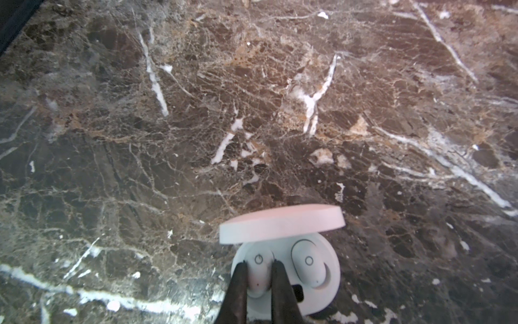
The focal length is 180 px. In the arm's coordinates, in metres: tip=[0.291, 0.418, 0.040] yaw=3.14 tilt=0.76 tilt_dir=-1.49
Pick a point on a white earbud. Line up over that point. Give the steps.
White earbud: pixel (258, 259)
Going straight down, the gripper lands at: (257, 262)
Offset right in the image ≈ 0.002 m
Offset up in the image ≈ 0.006 m
Image right, in the arm's axes = (cos(yaw), sin(yaw)) = (cos(3.14), sin(3.14)) = (-1.000, 0.002)
Image up, in the arm's axes = (-sin(yaw), cos(yaw)) = (-0.002, -1.000)
Move = offset right · image right + offset up · image up = 0.002 · (-1.000, 0.002) + 0.006 · (-0.002, -1.000) = (-0.002, -0.006) m
Target = tip + move = (0.291, 0.418) + (-0.002, -0.006) = (0.289, 0.412) m
Length of the move = √((-0.002)² + (-0.006)²) = 0.006 m
Lined up before moving (within 0.02 m)? 0.006 < 0.02, so yes
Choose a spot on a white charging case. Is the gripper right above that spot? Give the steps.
White charging case: pixel (322, 297)
Going straight down, the gripper lands at: (257, 262)
Offset right in the image ≈ 0.034 m
Offset up in the image ≈ -0.012 m
Image right, in the arm's axes = (cos(yaw), sin(yaw)) = (cos(3.14), sin(3.14)) = (-1.000, 0.002)
Image up, in the arm's axes = (-sin(yaw), cos(yaw)) = (-0.002, -1.000)
Move = offset right · image right + offset up · image up = 0.034 · (-1.000, 0.002) + (-0.012) · (-0.002, -1.000) = (-0.034, 0.012) m
Target = tip + move = (0.291, 0.418) + (-0.034, 0.012) = (0.257, 0.430) m
Length of the move = √((-0.034)² + 0.012²) = 0.036 m
Lined up (within 0.02 m)? 0.036 ≥ 0.02, so no
